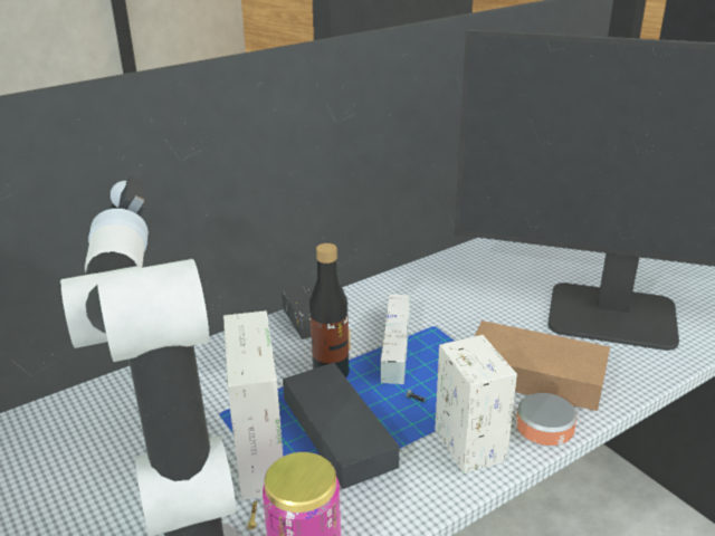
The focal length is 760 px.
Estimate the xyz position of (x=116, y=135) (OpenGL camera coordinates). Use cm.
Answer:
(-40.3, 22.1, -127.5)

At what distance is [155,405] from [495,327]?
0.661 meters

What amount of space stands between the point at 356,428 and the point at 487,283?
52.8 centimetres

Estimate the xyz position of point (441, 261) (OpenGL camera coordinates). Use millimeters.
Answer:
(173, 13, -1564)

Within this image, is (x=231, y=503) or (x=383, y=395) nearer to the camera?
(x=231, y=503)

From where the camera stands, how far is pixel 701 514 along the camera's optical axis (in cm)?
206.5

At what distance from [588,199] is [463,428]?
1.602 feet

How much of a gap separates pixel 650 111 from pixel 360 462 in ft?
2.289

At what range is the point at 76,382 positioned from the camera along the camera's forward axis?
1.426 metres

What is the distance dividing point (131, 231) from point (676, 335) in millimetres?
916

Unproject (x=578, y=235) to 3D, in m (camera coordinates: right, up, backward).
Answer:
(0.382, 0.057, -1.320)

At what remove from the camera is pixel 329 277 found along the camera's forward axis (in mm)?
1143

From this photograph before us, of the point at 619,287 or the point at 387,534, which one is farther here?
the point at 619,287

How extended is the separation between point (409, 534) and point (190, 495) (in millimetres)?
307

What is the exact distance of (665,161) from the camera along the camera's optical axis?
121.6 centimetres

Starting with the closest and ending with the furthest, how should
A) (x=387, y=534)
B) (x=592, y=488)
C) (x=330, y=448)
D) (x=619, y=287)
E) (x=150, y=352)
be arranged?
1. (x=150, y=352)
2. (x=387, y=534)
3. (x=330, y=448)
4. (x=619, y=287)
5. (x=592, y=488)

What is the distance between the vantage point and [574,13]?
1784 millimetres

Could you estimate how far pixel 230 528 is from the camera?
0.932 meters

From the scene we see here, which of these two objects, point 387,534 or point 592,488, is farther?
point 592,488

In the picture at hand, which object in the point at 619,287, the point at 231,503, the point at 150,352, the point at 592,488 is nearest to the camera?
the point at 150,352

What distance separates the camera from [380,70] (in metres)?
1.531

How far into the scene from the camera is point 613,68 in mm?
1170

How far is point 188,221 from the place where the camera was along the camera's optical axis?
55.95 inches
